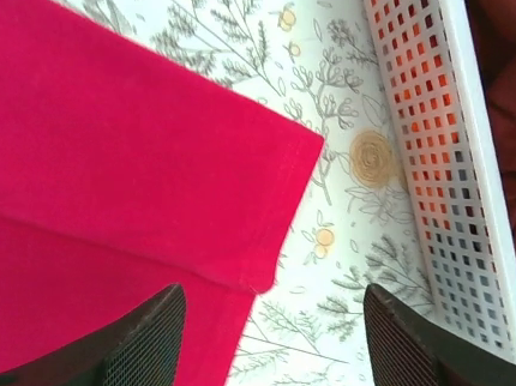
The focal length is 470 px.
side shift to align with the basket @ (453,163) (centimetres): right by 9.9
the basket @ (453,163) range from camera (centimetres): 26.4
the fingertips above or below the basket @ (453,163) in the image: below
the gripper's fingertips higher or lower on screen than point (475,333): higher
